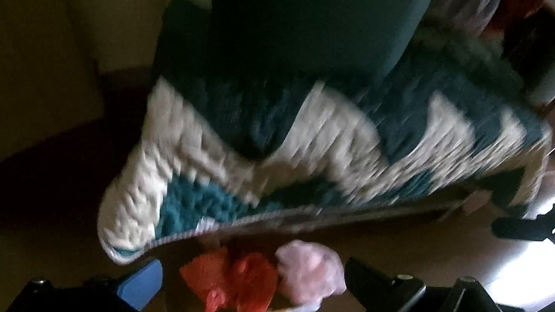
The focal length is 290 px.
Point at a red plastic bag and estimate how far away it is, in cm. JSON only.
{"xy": [245, 284], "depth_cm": 49.6}
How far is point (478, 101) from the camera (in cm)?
27.5
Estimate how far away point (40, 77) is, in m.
0.494
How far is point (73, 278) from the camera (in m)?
0.510
